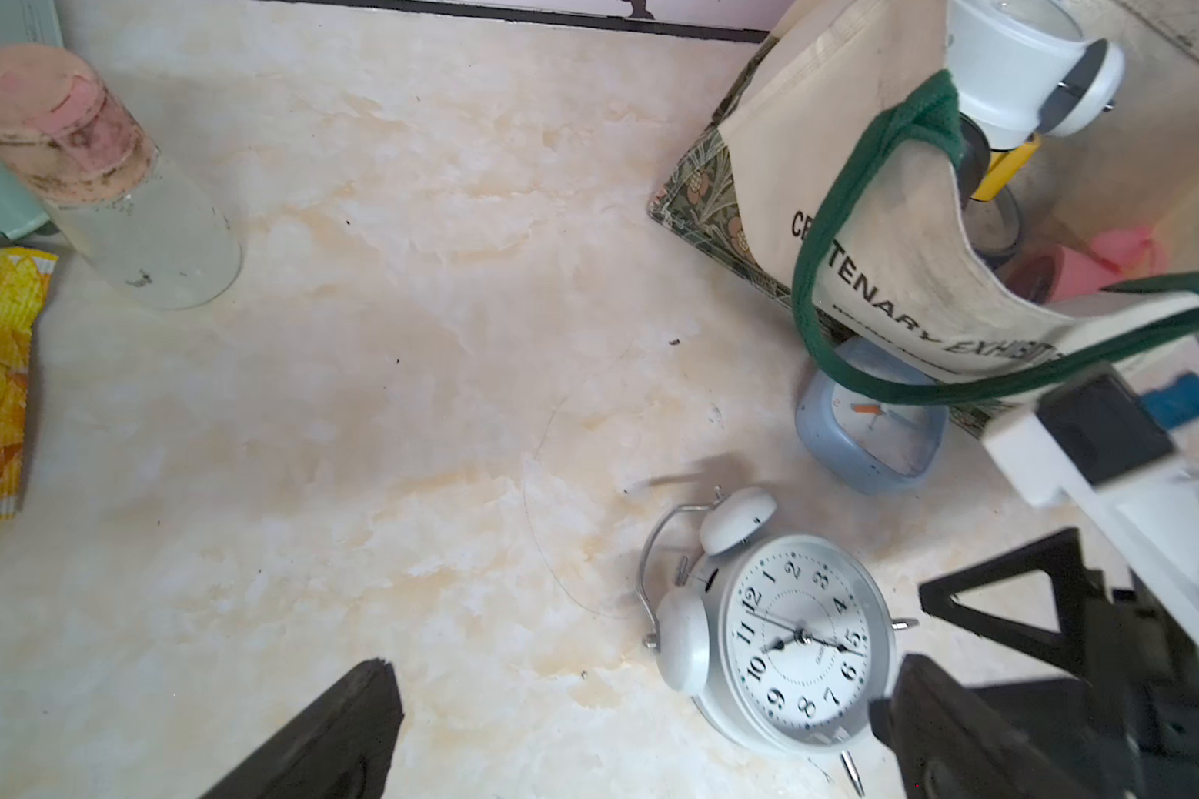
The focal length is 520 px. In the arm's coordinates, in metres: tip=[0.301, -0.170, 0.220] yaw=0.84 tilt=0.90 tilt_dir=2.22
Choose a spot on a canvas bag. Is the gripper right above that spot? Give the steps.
Canvas bag: pixel (843, 130)
Where the gripper would land: (546, 653)
Gap right in the picture ≈ 0.116 m
Gap up in the picture ≈ 0.220 m
Picture right, in the arm's axes = (cos(yaw), sin(yaw)) = (cos(0.84), sin(0.84)) = (0.667, 0.745)
Picture up, in the arm's axes = (-sin(yaw), cos(yaw)) = (-0.745, 0.667)
Move = gap right × picture right + gap up × picture up = 0.116 × (0.667, 0.745) + 0.220 × (-0.745, 0.667) = (-0.087, 0.233) m
New position = tip + move = (0.301, -0.170) + (-0.087, 0.233) = (0.214, 0.063) m
Length of the move = √((-0.087)² + 0.233²) = 0.249 m
Lined up (within 0.02 m)? 0.249 ≥ 0.02, so no
